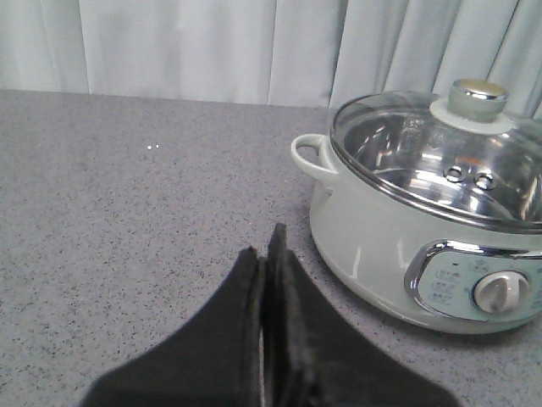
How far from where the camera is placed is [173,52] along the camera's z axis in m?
0.71

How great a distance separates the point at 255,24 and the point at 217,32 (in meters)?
0.07

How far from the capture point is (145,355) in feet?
0.21

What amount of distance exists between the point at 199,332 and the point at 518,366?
377mm

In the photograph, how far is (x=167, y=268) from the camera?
0.41 metres

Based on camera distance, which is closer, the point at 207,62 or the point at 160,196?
the point at 160,196

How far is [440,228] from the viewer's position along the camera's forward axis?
0.985 ft

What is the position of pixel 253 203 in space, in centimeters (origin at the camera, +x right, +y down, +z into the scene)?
(-2.2, 2.3, 51.3)

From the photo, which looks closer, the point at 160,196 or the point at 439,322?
the point at 439,322

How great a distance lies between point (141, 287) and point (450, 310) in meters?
0.27

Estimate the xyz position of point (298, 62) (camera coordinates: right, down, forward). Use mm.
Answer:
(47, -213, 726)

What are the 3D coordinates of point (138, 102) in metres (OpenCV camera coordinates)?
(-0.233, -0.144, 0.730)

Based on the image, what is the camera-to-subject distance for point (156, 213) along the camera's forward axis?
0.48 metres

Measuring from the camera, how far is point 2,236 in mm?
430

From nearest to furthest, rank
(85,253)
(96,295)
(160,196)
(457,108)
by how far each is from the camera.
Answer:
1. (457,108)
2. (96,295)
3. (85,253)
4. (160,196)

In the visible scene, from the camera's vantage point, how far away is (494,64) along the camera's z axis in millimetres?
756

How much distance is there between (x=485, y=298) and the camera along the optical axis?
1.001 ft

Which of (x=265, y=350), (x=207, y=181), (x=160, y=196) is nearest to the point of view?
(x=265, y=350)

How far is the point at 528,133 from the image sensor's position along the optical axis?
0.42m

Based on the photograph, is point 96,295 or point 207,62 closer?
point 96,295

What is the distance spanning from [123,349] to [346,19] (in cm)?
58.1

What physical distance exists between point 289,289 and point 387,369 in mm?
37

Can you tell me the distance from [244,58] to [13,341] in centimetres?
53.8
